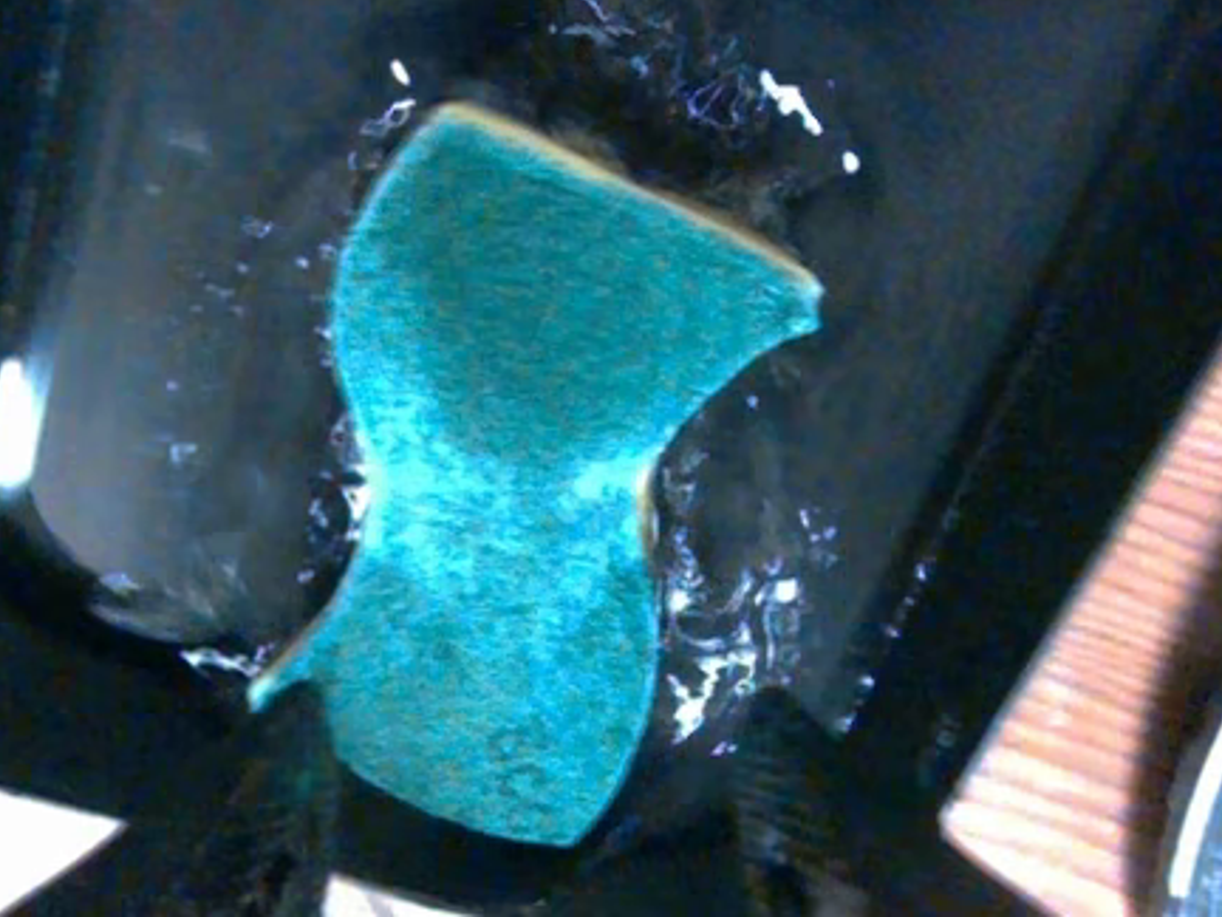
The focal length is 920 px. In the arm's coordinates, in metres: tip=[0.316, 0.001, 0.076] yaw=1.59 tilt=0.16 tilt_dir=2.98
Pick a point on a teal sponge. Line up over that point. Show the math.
Teal sponge: pixel (544, 465)
Spot straight below the gripper: (520, 529)
Error right in the picture ≈ 0.004 m
Error up in the picture ≈ 0.011 m
Picture right, in the arm's axes = (cos(yaw), sin(yaw)) = (cos(1.59), sin(1.59)) = (-0.019, 1.000)
Picture up, in the arm's axes = (-sin(yaw), cos(yaw)) = (-1.000, -0.019)
Move = error right * picture right + error up * picture up = 0.004 * (-0.019, 1.000) + 0.011 * (-1.000, -0.019) = (-0.011, 0.004) m
Target = tip + move = (0.316, 0.001) + (-0.011, 0.004) = (0.305, 0.005) m
Length of the move = sqrt((-0.011)^2 + 0.004^2) = 0.012 m
Lined up before the move (within 0.02 m)? 0.012 < 0.02, so yes
